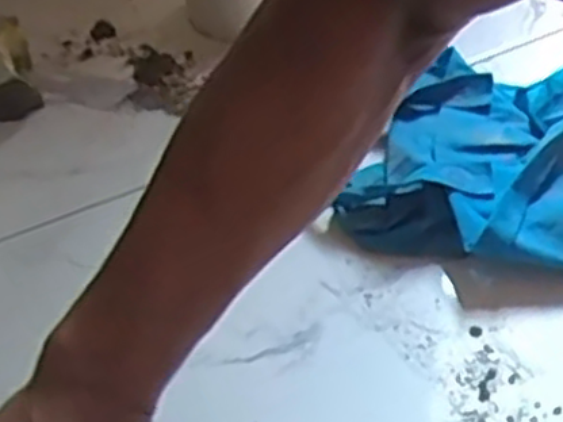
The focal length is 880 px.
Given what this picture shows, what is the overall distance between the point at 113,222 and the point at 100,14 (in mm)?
249

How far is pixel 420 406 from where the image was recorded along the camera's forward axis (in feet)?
1.73

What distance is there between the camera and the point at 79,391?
0.40 meters

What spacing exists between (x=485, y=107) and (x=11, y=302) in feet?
1.20

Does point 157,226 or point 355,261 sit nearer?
point 157,226

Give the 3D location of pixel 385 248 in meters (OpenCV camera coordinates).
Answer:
(0.071, 0.025, 0.605)

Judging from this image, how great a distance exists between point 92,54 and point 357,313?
35.4cm

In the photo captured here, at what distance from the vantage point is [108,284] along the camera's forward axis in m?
0.40

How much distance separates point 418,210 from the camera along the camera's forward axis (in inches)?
23.92

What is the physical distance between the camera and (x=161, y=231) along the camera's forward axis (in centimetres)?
39.5

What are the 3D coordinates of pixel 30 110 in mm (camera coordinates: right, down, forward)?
(-194, -80, 723)

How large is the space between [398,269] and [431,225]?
0.124ft

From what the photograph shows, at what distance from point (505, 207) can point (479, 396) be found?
126 millimetres

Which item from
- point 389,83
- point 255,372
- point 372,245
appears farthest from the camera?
point 372,245

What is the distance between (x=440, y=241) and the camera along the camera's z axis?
60.0 cm

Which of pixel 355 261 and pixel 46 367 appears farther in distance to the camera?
pixel 355 261

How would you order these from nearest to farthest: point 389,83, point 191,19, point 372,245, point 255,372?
point 389,83
point 255,372
point 372,245
point 191,19

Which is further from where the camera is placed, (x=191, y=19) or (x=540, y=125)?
(x=191, y=19)

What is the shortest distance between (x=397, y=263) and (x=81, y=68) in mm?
333

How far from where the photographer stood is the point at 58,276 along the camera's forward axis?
62.0cm

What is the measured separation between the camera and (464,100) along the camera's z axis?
2.206 ft

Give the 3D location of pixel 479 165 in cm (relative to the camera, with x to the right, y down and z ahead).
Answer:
(14.1, -3.2, 61.8)

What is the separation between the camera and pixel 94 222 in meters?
0.64
